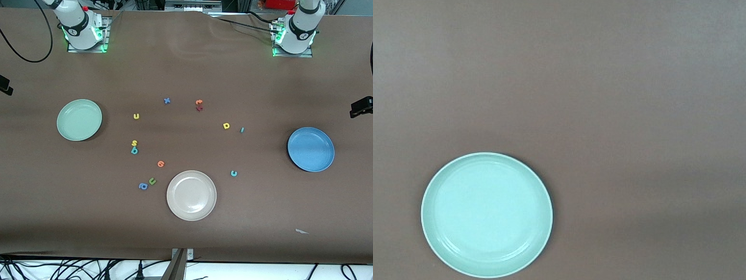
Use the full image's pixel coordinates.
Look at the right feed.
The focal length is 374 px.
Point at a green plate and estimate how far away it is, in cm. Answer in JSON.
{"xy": [486, 213], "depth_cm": 58.1}
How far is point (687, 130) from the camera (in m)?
0.549
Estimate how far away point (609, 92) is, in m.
0.543
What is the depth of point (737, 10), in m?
0.513
